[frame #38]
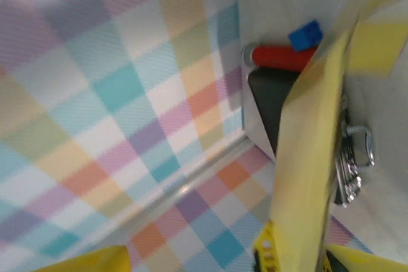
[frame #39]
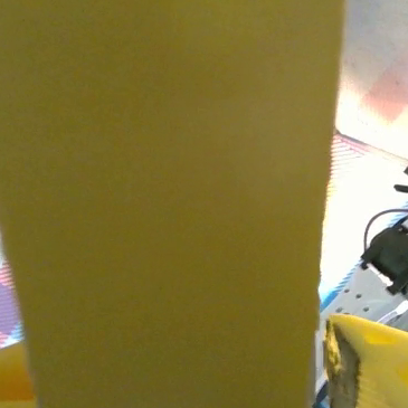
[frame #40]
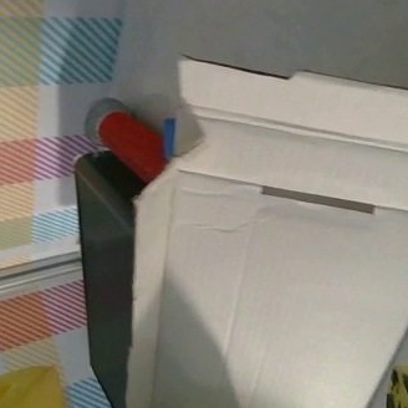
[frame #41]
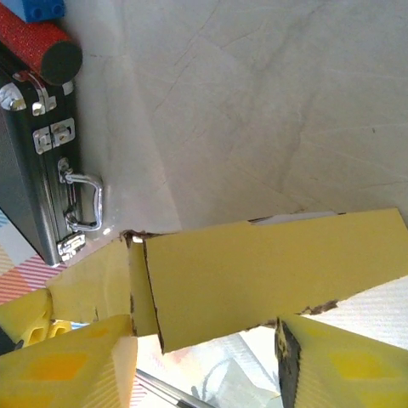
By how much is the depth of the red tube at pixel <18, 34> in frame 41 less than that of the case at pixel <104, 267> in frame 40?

8.7 inches

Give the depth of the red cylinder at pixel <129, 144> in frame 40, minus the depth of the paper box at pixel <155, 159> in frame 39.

15.2 inches

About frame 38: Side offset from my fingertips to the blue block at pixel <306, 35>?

right: 5.3 inches

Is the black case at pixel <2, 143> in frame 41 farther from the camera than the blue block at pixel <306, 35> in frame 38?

nope

